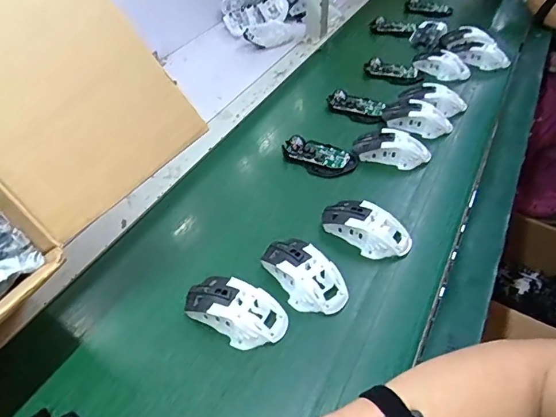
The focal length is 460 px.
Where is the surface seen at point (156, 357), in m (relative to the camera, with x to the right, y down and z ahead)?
(-0.127, 0.156, 0.483)

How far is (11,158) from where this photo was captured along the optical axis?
39.1cm

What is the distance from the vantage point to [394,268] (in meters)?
0.557

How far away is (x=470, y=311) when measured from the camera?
0.510 meters

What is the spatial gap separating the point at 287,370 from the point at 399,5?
980mm

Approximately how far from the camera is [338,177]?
26.61 inches

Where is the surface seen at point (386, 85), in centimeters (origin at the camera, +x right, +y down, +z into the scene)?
(20.0, -22.6, 84.8)

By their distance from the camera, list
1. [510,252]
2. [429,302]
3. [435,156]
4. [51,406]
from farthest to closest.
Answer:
[510,252] → [435,156] → [429,302] → [51,406]

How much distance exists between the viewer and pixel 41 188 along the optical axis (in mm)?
403

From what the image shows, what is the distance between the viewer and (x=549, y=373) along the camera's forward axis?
36.6 centimetres

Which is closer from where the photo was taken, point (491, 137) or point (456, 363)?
point (456, 363)

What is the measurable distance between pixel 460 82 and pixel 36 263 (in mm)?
765

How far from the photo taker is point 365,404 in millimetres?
371

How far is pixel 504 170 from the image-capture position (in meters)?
0.693

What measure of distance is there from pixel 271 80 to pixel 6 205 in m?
0.598

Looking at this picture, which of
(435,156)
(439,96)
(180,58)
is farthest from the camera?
(180,58)

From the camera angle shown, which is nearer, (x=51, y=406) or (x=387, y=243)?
(x=51, y=406)

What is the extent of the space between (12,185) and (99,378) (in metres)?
0.213

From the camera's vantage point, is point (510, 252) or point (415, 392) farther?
point (510, 252)

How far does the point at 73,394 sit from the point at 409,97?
654mm

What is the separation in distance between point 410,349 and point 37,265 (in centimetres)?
38.1

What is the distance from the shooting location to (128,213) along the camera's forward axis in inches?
25.23

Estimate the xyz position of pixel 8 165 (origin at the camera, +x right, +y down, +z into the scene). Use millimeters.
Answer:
(-228, -36, 390)
